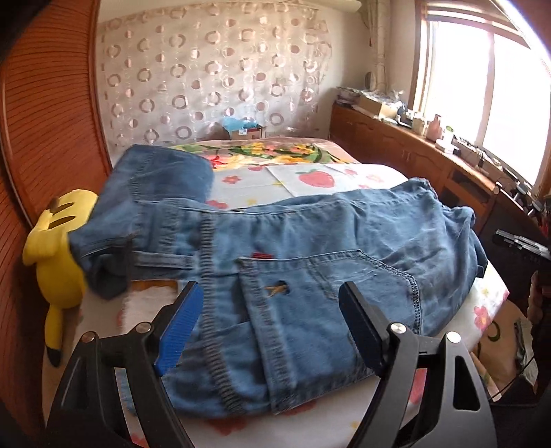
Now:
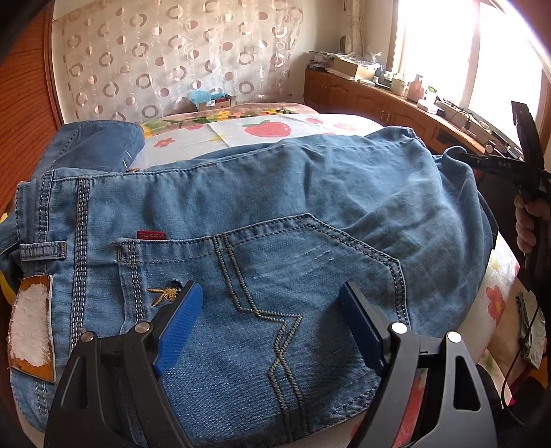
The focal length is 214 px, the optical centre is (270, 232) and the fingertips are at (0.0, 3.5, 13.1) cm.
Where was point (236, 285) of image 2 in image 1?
[323, 283]
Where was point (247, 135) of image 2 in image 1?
[302, 183]
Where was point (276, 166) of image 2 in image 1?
[335, 216]
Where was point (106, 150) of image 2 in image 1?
[191, 181]
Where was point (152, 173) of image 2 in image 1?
[253, 214]
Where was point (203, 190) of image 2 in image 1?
[290, 229]
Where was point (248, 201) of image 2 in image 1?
[322, 239]
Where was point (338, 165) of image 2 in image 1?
[374, 218]
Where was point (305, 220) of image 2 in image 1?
[357, 253]
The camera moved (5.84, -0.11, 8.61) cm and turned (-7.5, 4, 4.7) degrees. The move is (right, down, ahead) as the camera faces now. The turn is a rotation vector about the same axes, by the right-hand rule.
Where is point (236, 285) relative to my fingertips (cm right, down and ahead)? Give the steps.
In image 1: (323, 283)
Lens distortion: too large to triangulate
Estimated depth ≈ 11.8 cm
Right of the camera = (x - centre x) × depth / focal length = (236 - 270) × 11.8 / 214 = -1.9 cm
Down from the camera = (y - centre y) × depth / focal length = (285 - 232) × 11.8 / 214 = 2.9 cm
From the fingertips = (right, down, depth) - fingertips = (-1.9, 2.9, 11.8) - (0.0, 3.5, 13.1) = (-1.9, -0.6, -1.3) cm
Between the fingers? yes
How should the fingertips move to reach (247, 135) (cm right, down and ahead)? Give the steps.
In image 1: (302, 183)
Lens distortion: too large to triangulate
Estimated depth ≈ 29.7 cm
Right of the camera ≈ -3.4 cm
Down from the camera ≈ -14.5 cm
From the fingertips = (right, down, depth) - fingertips = (-3.4, -14.5, 29.7) - (0.0, 3.5, 13.1) = (-3.4, -18.0, 16.6) cm
Between the fingers? no
